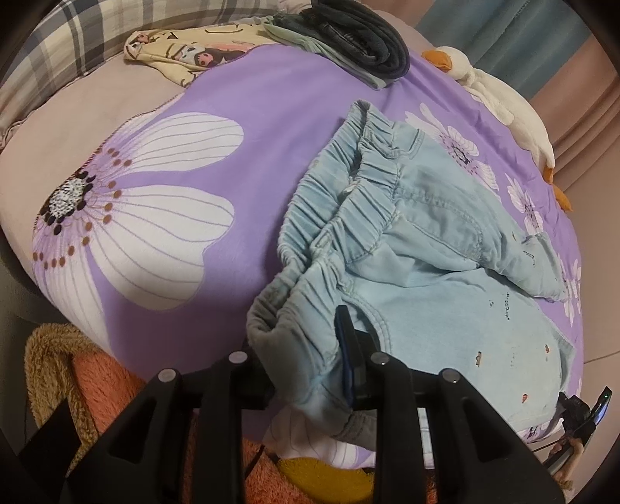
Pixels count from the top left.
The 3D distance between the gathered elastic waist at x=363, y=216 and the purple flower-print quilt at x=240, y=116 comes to 0.12 m.
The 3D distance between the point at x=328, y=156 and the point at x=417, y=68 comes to 0.50 m.
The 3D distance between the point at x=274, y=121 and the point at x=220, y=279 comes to 0.14 m.
